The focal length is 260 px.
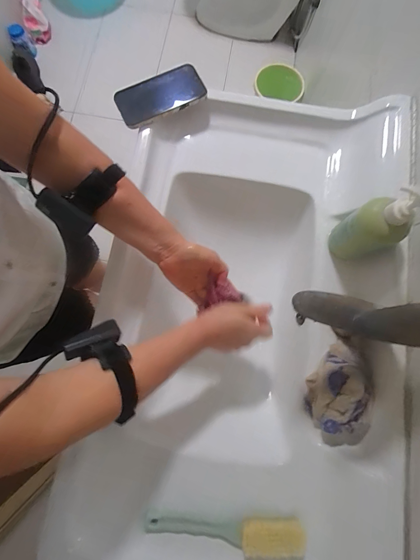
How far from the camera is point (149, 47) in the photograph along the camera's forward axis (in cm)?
145.4

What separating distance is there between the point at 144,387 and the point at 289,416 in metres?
0.276

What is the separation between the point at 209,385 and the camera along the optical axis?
1.698 ft

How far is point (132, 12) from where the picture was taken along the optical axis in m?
1.346

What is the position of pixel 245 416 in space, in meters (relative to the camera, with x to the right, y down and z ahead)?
(0.062, 0.241, 0.475)

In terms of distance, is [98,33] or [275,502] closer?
[275,502]

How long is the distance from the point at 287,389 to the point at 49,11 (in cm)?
197.2

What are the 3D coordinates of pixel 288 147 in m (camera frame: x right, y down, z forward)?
(0.155, -0.263, 0.504)

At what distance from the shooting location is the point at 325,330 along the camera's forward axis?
49.1 centimetres

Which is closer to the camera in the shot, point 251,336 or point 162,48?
point 251,336

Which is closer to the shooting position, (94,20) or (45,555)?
(45,555)

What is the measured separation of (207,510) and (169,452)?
0.303ft

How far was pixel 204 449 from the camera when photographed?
43.2 cm

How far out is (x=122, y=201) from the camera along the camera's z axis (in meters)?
0.344

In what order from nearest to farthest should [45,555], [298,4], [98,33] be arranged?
[45,555] → [298,4] → [98,33]

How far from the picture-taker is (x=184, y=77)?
467mm

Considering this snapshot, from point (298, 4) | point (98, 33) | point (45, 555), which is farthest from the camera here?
point (98, 33)

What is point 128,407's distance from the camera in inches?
12.69

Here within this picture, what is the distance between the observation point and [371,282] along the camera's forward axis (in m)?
0.443

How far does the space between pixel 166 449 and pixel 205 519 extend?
0.346 ft

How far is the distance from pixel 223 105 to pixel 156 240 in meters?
0.315

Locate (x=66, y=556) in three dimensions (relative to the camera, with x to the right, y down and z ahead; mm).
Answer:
(-192, 368, 365)

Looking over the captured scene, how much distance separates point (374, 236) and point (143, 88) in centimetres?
47.4
